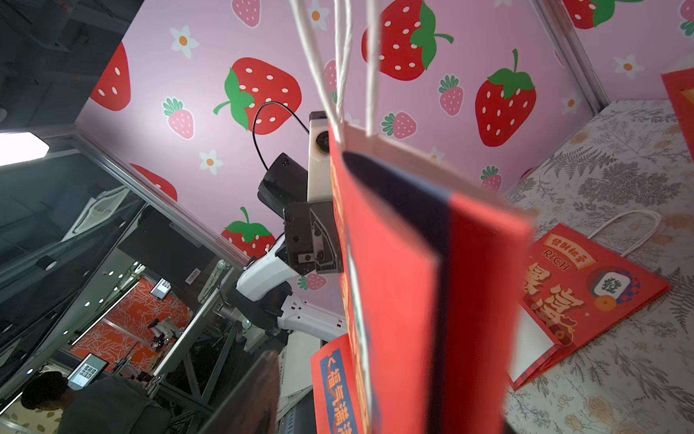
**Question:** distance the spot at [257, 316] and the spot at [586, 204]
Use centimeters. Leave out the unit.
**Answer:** 72.3

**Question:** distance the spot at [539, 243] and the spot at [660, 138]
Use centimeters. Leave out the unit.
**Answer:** 29.7

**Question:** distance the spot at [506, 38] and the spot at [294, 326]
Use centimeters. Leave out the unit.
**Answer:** 81.8

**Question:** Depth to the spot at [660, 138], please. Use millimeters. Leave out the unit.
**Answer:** 517

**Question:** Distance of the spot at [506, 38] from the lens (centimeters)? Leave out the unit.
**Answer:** 65.5

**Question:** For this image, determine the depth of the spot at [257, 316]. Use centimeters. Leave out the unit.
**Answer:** 55.7

